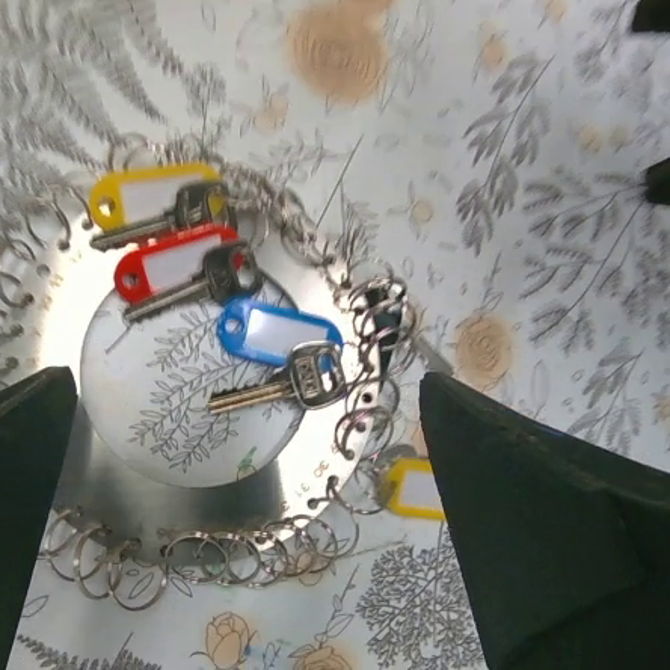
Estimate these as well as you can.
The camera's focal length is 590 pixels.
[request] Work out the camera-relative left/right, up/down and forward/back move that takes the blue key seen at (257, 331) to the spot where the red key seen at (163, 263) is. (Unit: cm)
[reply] 3.4 cm to the left, then 2.5 cm up, then 1.0 cm back.
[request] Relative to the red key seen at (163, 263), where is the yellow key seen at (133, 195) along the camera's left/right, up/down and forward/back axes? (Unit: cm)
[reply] 1.0 cm to the left, then 2.4 cm up, then 0.6 cm back.
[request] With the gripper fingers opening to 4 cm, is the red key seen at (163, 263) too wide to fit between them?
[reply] No.
